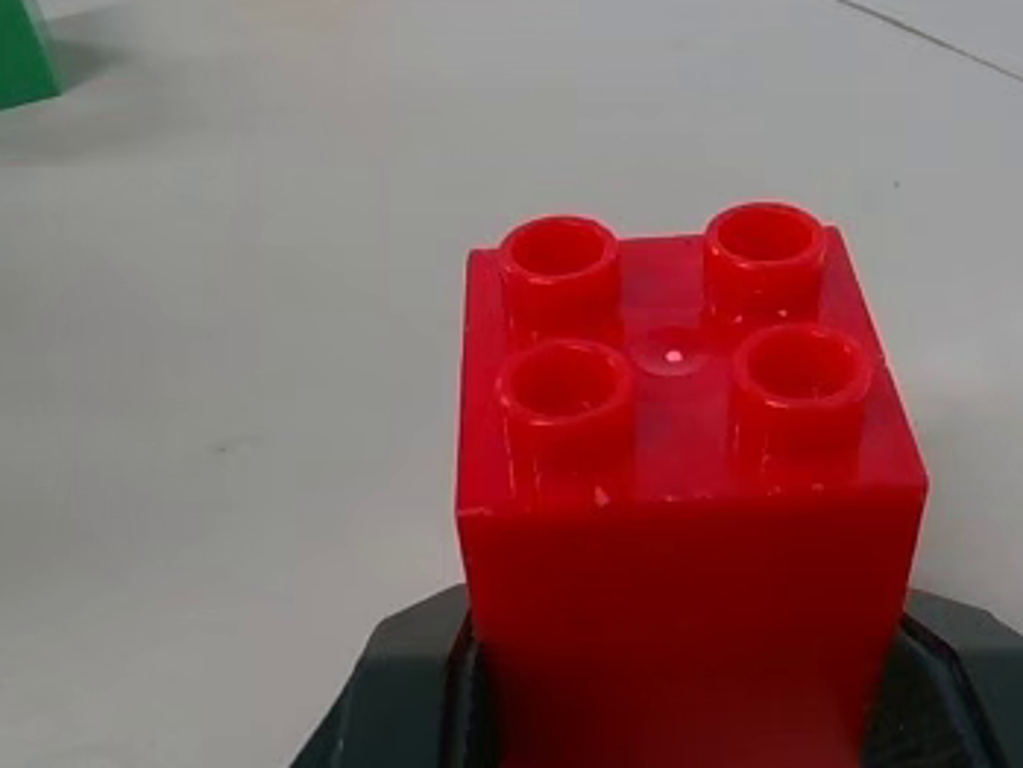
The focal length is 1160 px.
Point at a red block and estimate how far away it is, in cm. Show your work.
Position in the image: (690, 496)
Edges: (458, 520), (926, 488)
Size in pixels = √((926 - 458)² + (520 - 488)²) = 469 px
Actual size ≈ 3.0 cm
Depth = focal length · actual size / size in pixels = 1160 · 3.0 / 469 = 7.4 cm
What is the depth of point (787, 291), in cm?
8.6
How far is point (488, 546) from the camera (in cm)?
7.7
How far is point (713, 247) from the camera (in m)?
0.088
